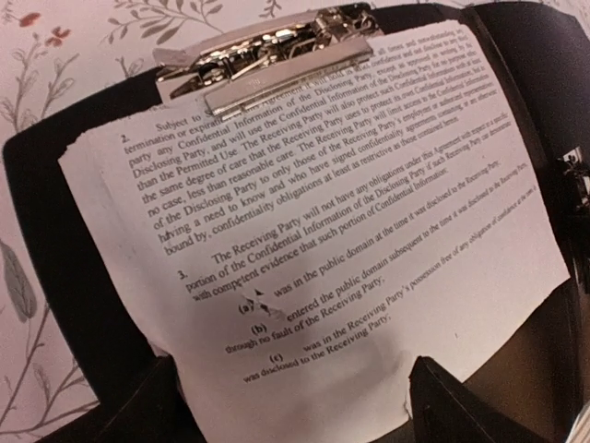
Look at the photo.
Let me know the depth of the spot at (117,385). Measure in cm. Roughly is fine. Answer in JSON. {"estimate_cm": 9}
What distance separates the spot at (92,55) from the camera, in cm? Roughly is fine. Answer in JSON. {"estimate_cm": 10}
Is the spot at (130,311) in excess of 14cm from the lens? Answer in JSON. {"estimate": false}
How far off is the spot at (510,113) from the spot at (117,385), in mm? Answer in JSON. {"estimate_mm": 225}
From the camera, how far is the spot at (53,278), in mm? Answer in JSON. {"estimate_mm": 89}
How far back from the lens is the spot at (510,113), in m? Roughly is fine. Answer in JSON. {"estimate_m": 0.14}
